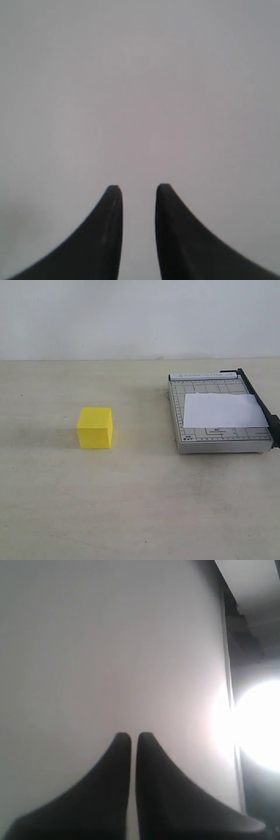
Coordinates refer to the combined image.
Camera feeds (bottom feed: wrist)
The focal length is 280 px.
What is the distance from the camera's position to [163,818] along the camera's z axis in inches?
2.23

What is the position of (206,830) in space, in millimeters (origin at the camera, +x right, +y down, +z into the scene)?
(12, 23, 52)

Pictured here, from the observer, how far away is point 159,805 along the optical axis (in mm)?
67

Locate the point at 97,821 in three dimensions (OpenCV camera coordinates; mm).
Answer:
(-8, 23, 56)

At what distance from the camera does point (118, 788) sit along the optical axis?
7.5 cm

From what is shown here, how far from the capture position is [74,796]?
0.07m

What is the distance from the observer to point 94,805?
2.48 inches

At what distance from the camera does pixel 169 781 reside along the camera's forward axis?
77 mm

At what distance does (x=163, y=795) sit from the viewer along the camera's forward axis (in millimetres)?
70

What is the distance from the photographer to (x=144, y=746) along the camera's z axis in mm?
104

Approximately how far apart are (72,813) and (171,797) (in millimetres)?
23

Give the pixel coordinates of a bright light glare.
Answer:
[278, 726]
